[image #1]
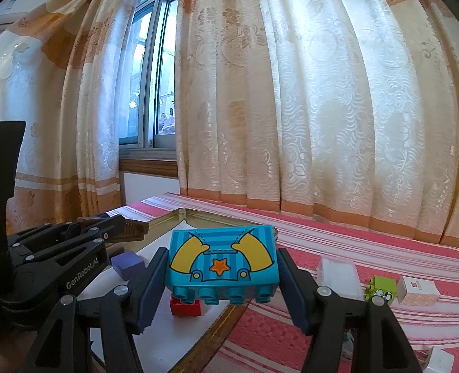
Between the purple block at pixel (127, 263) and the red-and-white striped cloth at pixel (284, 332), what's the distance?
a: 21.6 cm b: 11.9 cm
a
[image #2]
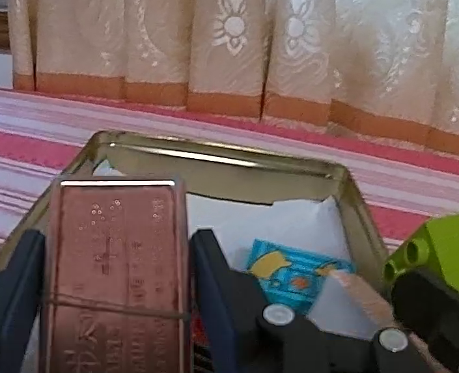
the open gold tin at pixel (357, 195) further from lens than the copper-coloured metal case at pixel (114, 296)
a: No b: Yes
b
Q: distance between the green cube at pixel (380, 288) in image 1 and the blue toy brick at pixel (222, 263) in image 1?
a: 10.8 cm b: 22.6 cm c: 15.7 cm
b
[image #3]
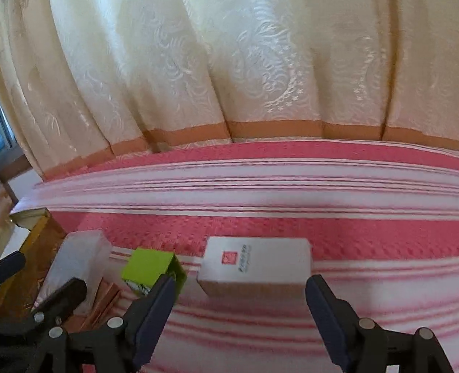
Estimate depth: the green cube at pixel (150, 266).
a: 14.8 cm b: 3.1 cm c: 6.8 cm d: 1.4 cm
a
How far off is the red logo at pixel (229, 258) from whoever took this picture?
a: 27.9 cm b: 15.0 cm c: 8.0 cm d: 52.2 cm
b
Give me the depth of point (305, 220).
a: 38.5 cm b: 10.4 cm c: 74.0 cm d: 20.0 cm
d
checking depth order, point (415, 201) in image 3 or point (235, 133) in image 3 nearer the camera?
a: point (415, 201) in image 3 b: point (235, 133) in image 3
a
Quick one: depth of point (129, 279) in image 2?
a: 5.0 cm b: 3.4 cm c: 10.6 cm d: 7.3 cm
c
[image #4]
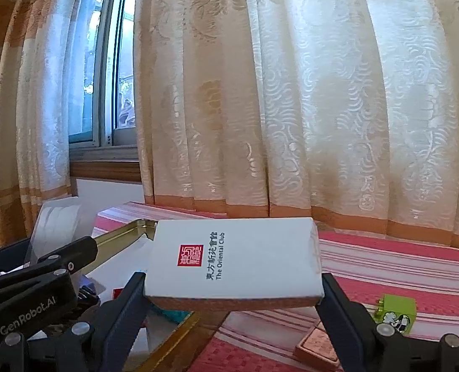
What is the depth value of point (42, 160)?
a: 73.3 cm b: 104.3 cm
a
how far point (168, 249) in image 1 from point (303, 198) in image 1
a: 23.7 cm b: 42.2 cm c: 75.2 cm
b
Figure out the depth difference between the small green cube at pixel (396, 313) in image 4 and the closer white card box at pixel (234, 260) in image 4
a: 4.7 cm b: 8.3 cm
b
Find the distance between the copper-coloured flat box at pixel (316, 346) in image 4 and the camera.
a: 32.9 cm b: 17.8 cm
b
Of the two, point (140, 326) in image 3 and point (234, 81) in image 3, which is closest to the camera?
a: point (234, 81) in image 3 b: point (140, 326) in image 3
b
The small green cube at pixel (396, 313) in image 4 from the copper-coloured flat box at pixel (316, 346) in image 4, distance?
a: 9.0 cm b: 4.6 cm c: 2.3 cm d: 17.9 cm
a
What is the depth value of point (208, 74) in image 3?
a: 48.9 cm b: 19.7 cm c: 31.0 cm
c
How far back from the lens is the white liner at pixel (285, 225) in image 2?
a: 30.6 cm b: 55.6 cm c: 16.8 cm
a
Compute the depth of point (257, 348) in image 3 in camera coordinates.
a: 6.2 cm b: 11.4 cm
b
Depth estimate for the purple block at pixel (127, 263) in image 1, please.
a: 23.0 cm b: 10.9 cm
a
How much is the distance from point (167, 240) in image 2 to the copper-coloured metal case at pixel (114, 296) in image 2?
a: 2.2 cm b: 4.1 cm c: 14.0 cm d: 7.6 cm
a
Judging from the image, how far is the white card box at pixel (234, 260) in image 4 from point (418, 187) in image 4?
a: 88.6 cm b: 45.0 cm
b
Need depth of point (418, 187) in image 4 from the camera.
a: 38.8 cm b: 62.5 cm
a
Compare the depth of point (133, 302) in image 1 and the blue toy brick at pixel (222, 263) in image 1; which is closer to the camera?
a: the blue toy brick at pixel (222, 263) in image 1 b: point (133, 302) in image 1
b
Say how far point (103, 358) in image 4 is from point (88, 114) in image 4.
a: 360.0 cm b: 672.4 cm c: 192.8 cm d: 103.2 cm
d
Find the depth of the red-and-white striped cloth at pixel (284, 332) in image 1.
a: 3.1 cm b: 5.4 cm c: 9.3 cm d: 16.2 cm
d
